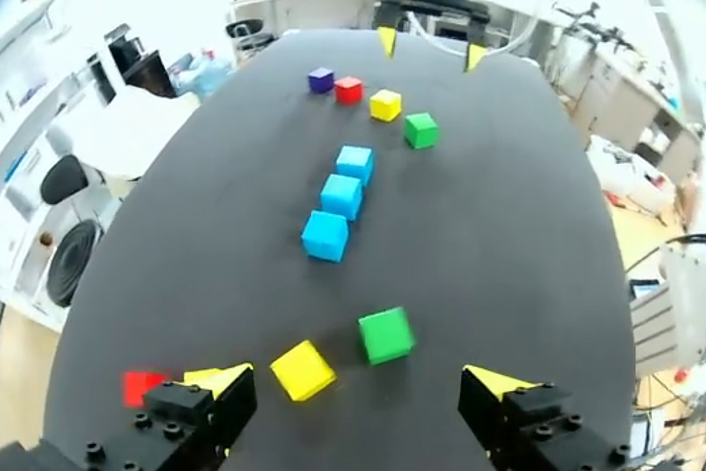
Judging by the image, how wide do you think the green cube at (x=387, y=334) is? 32 mm.
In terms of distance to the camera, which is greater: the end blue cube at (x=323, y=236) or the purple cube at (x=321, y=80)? The purple cube.
